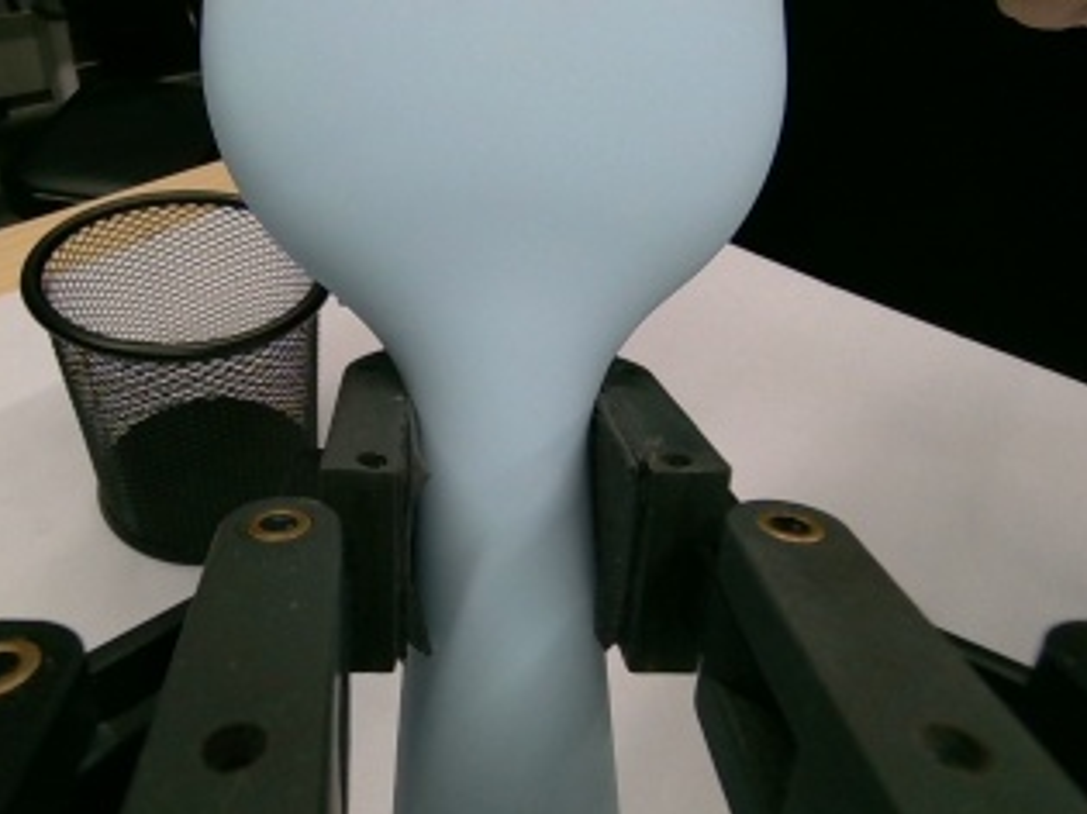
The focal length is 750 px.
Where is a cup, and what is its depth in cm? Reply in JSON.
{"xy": [174, 301], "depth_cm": 27.1}
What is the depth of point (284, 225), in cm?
9.6
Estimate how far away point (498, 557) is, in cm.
9.6
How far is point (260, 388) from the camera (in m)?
0.215
